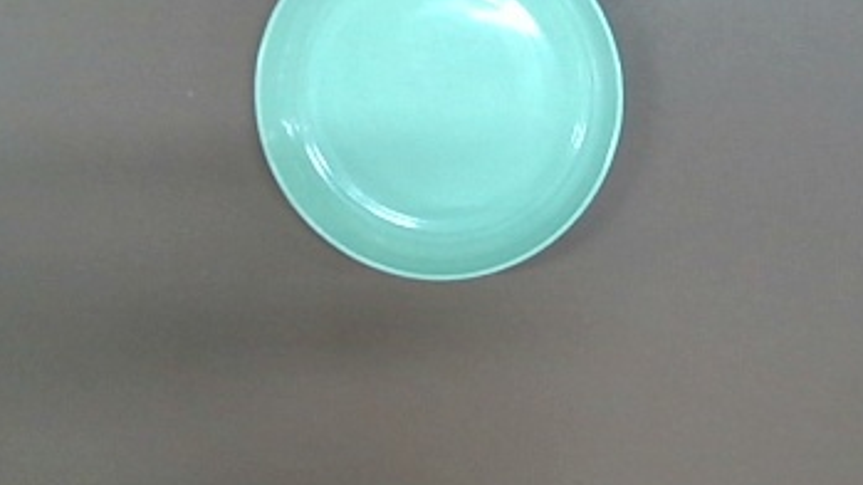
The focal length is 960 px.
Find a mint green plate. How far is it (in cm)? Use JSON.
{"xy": [436, 85], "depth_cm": 53.4}
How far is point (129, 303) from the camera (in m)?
0.571
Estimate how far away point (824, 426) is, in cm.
57.2
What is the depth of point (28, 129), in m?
0.550
